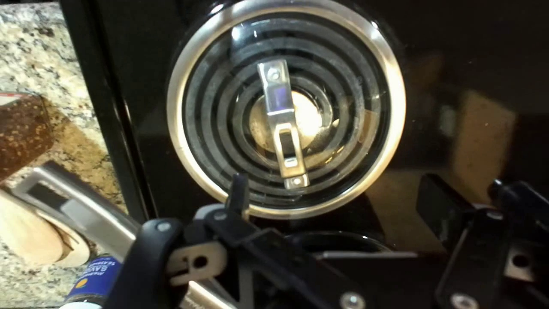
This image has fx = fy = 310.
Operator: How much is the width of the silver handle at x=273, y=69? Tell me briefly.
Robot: I'd say 0.7 inches.
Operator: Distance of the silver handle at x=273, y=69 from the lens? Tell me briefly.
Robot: Roughly 8.2 inches.
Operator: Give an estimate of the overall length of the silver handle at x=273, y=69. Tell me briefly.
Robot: Best guess, 3.9 inches.
